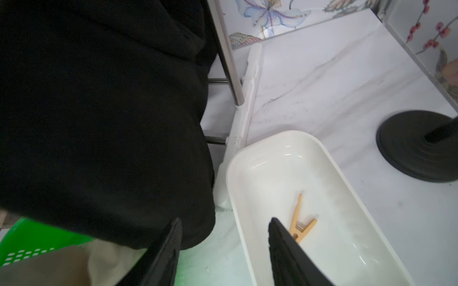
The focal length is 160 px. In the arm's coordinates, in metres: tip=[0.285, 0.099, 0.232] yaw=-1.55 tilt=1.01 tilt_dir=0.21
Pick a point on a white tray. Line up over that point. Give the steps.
White tray: at (287, 166)
Going straight down, the gripper lands at: (260, 233)
Error right in the image ≈ 0.061 m
Error up in the image ≈ 0.106 m
Image right, in the arm's axes = (cos(yaw), sin(yaw)) = (cos(-1.55), sin(-1.55)) = (0.021, -1.000)
Image up, in the arm's axes = (-sin(yaw), cos(yaw)) = (1.000, 0.021)
Move = error right · image right + error up · image up = 0.061 · (0.021, -1.000) + 0.106 · (1.000, 0.021) = (0.107, -0.059) m
New position = tip + move = (0.285, 0.099) + (0.107, -0.059) = (0.392, 0.040) m
Distance to move = √(0.107² + (-0.059)²) = 0.122 m
Lined up already (within 0.02 m)? 0.122 ≥ 0.02, so no
